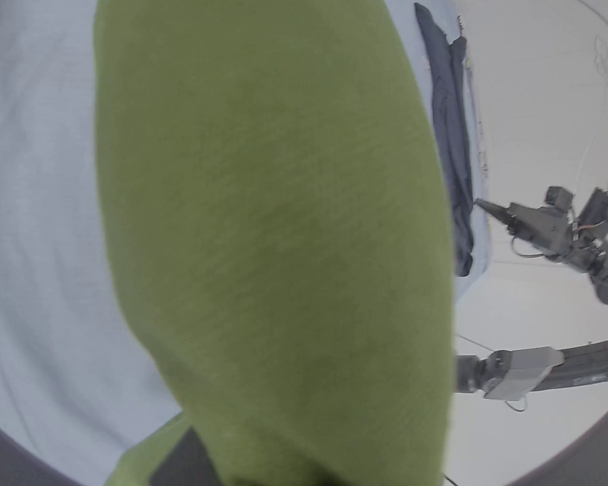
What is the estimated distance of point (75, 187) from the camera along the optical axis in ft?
0.40

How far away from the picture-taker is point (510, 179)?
709 millimetres

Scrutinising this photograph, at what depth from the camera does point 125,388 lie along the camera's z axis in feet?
0.51

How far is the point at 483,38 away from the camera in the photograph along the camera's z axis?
64.2cm

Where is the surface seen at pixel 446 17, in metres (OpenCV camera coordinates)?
(0.540, -0.790, 0.577)

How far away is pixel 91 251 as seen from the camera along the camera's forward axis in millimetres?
135

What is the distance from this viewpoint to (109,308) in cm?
14.7

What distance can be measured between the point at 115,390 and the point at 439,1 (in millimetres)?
1224

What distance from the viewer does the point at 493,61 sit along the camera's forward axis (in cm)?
64.5

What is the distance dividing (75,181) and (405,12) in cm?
67.3

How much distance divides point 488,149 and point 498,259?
417 mm

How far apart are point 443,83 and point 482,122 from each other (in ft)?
1.47

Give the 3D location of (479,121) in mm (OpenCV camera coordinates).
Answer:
(673, -434, 731)

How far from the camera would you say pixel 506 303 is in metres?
0.77

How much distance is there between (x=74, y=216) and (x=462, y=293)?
84.7 centimetres

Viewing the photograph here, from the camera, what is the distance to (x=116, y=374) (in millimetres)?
151

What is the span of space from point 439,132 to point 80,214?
0.61 meters

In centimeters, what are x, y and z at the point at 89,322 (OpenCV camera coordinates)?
(-15.1, 6.4, 13.7)
